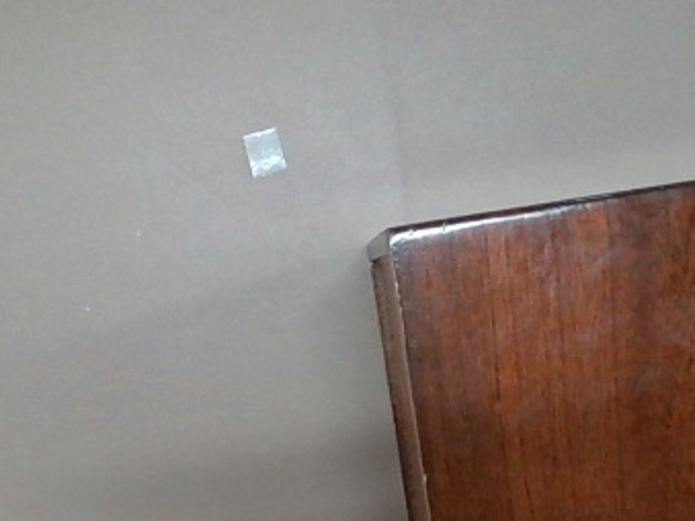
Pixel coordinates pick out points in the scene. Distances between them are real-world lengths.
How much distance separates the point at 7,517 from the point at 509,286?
1.329ft

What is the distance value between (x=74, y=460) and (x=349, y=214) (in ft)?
0.851

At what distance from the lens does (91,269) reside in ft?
1.792

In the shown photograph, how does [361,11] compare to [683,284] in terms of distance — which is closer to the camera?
[683,284]

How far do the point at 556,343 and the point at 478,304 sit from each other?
3.8cm

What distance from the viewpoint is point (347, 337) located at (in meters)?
0.553

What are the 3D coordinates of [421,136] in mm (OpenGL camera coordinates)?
(50, 83, -558)

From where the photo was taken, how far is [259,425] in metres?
0.549

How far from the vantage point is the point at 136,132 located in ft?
1.802

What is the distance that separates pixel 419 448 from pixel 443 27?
32.2 cm

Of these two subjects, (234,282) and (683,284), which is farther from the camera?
(234,282)

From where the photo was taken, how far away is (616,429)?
347 millimetres

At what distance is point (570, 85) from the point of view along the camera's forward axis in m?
0.563

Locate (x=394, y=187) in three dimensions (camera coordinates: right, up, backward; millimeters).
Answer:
(32, 49, -556)

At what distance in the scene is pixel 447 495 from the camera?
13.55 inches

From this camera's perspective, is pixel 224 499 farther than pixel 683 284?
Yes

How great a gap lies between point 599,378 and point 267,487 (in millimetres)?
282

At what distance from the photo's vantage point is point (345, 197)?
55.5 cm

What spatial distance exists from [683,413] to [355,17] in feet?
1.120

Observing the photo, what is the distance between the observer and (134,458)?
54.4 centimetres

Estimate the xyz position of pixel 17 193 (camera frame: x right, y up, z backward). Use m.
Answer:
(-0.228, 0.046, -0.545)
